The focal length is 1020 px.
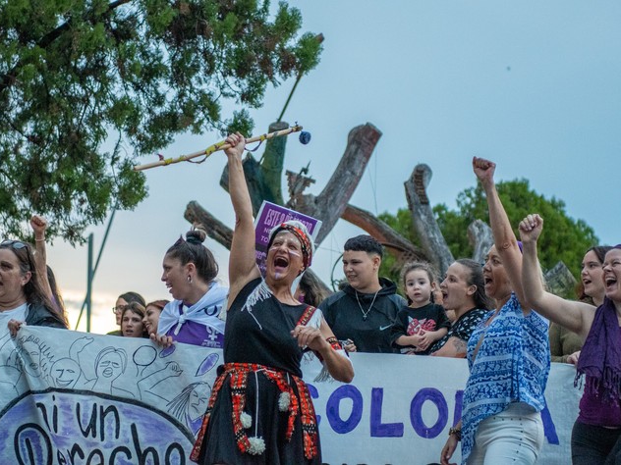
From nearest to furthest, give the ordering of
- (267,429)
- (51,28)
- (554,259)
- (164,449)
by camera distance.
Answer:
(267,429), (164,449), (51,28), (554,259)

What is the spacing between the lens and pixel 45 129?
12.6 meters

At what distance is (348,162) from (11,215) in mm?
4931

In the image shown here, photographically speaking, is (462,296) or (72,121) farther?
(72,121)

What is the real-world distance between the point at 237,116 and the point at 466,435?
799 cm

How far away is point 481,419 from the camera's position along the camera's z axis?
5.44 meters

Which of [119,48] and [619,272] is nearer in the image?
[619,272]

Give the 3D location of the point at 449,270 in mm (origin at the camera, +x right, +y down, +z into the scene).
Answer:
(873, 238, 6406)

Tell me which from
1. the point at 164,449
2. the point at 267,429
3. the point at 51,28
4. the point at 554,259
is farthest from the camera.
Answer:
the point at 554,259

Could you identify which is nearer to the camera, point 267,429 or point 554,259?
point 267,429

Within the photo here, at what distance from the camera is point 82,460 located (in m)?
6.18

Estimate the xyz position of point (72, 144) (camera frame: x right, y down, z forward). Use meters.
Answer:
(-2.93, -1.08, 12.58)

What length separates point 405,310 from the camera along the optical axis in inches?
275

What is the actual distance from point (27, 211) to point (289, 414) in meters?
8.43

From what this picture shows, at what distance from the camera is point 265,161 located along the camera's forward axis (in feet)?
47.7

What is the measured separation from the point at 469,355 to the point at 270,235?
136 centimetres

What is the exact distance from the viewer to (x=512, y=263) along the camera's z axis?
5.38 m

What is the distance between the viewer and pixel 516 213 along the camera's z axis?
4236 cm

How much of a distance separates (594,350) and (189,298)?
257cm

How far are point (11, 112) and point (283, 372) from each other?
8630 millimetres

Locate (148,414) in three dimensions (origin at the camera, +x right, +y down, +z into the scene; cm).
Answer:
(-100, 113, 633)

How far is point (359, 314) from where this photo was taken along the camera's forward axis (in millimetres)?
7114

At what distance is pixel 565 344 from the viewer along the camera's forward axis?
7.23 m
